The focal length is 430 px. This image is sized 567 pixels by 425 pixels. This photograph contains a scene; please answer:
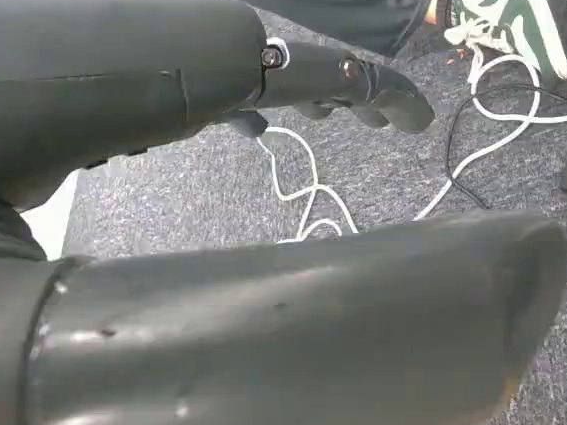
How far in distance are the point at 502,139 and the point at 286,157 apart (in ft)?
1.402

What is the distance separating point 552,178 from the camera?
1.683 ft

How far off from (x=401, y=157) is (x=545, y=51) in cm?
25.6

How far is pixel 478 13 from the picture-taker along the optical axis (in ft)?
1.851

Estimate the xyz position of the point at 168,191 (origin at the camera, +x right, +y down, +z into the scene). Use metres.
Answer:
(-0.305, -0.056, 1.166)

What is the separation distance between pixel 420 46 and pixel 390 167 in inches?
8.03

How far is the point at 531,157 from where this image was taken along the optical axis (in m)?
0.538

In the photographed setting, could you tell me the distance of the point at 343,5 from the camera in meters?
0.636

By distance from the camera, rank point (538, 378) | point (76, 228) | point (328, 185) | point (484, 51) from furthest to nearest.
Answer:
1. point (76, 228)
2. point (328, 185)
3. point (484, 51)
4. point (538, 378)

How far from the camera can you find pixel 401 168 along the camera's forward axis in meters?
0.681

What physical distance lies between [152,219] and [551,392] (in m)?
1.002

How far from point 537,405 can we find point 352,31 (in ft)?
1.872

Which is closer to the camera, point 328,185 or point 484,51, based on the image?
point 484,51

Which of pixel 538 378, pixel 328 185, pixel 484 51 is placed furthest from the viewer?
pixel 328 185

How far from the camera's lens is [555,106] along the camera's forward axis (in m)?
0.526

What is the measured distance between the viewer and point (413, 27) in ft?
2.121

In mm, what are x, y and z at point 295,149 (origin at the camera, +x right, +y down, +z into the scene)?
(25, -127, 865)

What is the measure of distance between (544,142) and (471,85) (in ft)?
0.472

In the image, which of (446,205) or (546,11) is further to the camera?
(446,205)

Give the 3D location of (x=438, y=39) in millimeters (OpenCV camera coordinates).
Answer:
(243, -271, 653)

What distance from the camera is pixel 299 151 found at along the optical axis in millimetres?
858

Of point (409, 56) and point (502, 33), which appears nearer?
point (502, 33)

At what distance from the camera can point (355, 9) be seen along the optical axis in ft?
2.087
